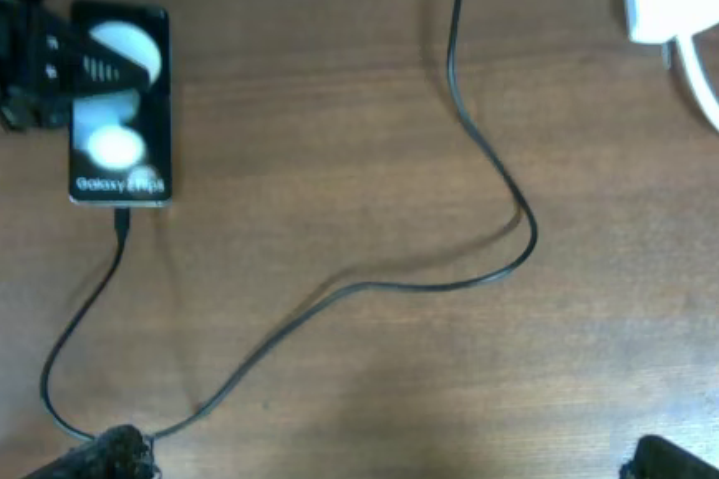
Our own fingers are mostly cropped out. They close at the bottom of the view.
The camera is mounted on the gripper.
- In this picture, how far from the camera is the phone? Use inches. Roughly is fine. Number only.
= 16
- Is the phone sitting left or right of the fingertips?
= left
